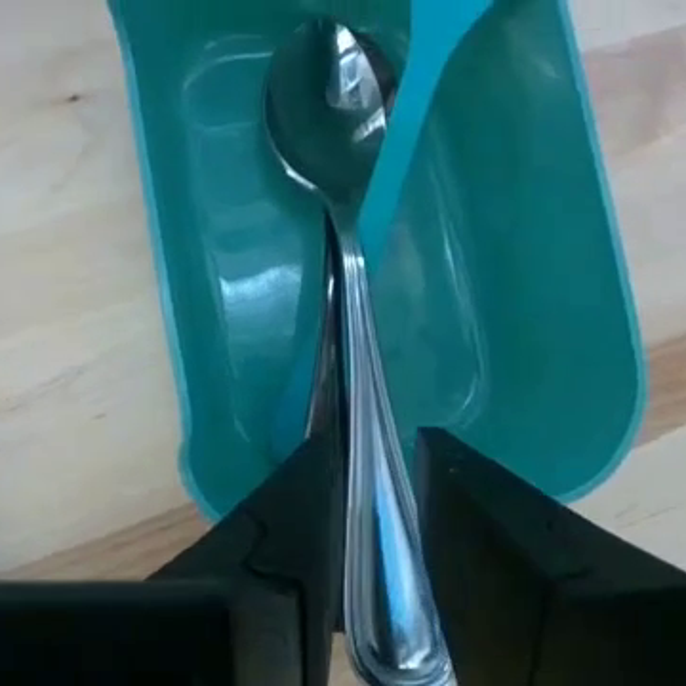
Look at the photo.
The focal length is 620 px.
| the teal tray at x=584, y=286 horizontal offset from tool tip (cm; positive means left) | -5 |
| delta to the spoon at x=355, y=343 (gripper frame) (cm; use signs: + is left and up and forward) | 0, 1, 3 |
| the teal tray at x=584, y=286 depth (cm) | 15 |
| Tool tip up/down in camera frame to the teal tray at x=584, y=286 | up |
